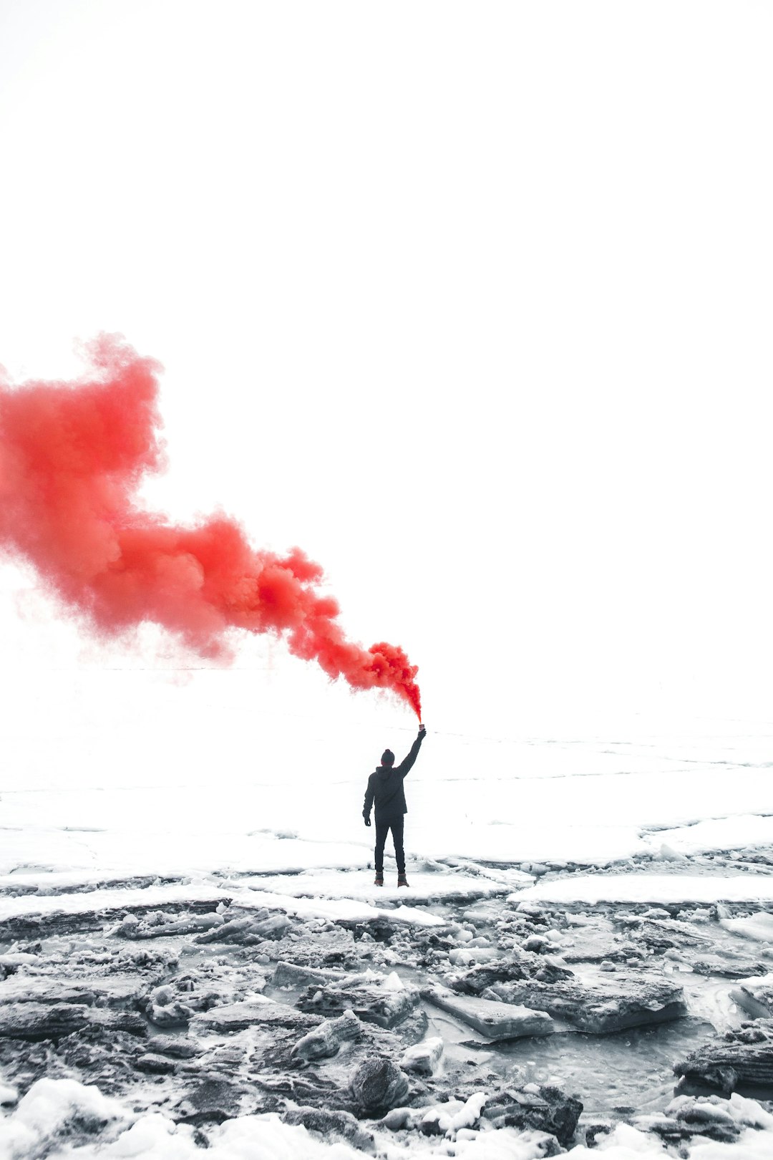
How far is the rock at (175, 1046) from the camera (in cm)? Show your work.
Edge pixels: (147, 1041), (202, 1049)
True span ~ 33.7 cm
Span in the image = sqrt((202 - 147)**2 + (1049 - 1041)**2) = 56 px
Focal length ~ 690 px
Depth = focal length * true span / span in the image = 690 * 33.7 / 56 = 415.2 cm
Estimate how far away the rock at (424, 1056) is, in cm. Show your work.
Edge pixels: (398, 1062), (439, 1062)
True span ~ 24.3 cm
Span in the image = 439 - 398 = 41 px
Depth = focal length * true span / span in the image = 690 * 24.3 / 41 = 409.0 cm
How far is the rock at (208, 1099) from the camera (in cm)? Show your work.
Edge pixels: (175, 1107), (239, 1107)
True span ~ 34.0 cm
Span in the image = 239 - 175 = 64 px
Depth = focal length * true span / span in the image = 690 * 34.0 / 64 = 366.6 cm
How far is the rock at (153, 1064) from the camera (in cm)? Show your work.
Edge pixels: (134, 1061), (177, 1066)
True span ~ 24.6 cm
Span in the image = sqrt((177 - 134)**2 + (1066 - 1061)**2) = 43 px
Depth = focal length * true span / span in the image = 690 * 24.6 / 43 = 394.7 cm
